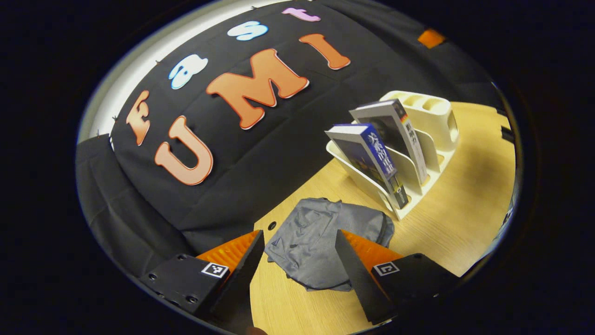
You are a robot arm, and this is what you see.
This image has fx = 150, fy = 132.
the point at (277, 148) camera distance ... 0.642 meters
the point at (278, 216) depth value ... 0.700 meters
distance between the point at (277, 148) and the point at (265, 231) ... 0.461 meters
